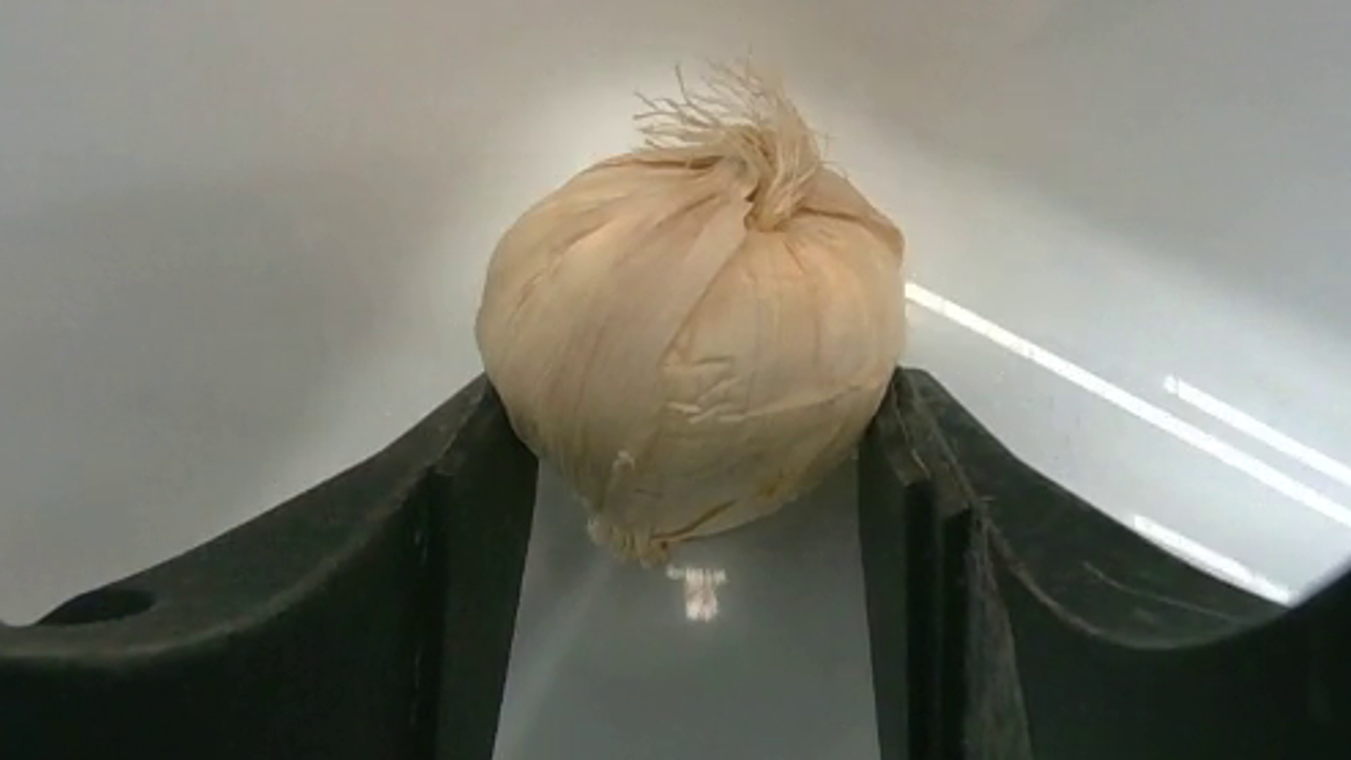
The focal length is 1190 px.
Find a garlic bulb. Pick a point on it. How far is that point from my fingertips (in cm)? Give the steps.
Where the fingertips would meet: at (698, 390), depth ≈ 14.9 cm
Garlic bulb: at (693, 307), depth ≈ 12.0 cm
Forward = object depth − fingertip depth = 12.0 − 14.9 = -2.9 cm
Right of the fingertips ≈ 0.1 cm
Down from the fingertips ≈ -1.2 cm
Distance = √(forward² + right² + down²) = √((-2.9)² + 0.1² + (-1.2)²) = 3.1 cm
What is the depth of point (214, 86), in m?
0.167
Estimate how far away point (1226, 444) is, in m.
0.148
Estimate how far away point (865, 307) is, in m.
0.130
